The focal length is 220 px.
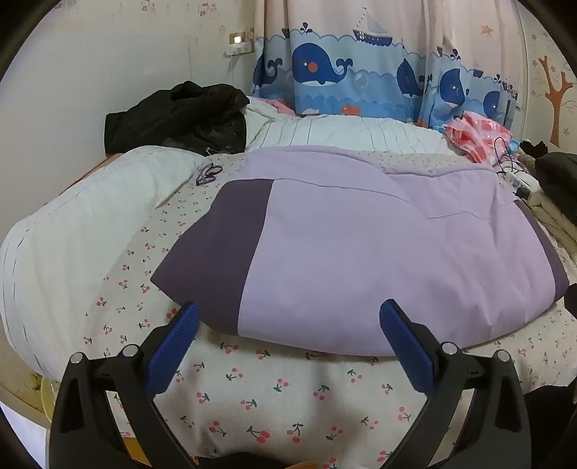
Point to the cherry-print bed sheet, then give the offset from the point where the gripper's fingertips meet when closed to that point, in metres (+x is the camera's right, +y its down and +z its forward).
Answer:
(281,390), offset (-0.006, 0.088, 0.024)

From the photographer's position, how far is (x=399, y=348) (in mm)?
85

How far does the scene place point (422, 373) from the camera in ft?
0.202

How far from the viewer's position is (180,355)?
0.272ft

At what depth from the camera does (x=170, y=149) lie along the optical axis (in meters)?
0.527

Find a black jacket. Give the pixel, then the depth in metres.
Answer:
[176, 116], 0.535 metres

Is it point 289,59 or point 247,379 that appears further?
point 289,59

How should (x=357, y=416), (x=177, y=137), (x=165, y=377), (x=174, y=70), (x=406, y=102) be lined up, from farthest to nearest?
(x=406, y=102), (x=174, y=70), (x=177, y=137), (x=357, y=416), (x=165, y=377)

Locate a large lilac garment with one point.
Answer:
(360, 252)

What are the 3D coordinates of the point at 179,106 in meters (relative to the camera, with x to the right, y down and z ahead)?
(-0.332, -0.405, 0.525)

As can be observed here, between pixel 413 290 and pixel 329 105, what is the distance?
3.326 feet

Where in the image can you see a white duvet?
(72, 231)

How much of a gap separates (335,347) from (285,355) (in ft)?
0.179

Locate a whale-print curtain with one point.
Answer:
[346, 76]

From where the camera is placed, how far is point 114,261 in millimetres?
232

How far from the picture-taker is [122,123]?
1.641ft

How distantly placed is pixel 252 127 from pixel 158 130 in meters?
0.342

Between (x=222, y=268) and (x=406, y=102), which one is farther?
(x=406, y=102)

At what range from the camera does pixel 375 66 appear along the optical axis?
0.764 metres

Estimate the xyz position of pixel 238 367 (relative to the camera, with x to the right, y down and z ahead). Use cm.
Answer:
(-4.4, 10.9, 17.0)

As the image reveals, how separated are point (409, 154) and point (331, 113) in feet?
1.488

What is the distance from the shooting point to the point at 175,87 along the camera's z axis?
58.1cm
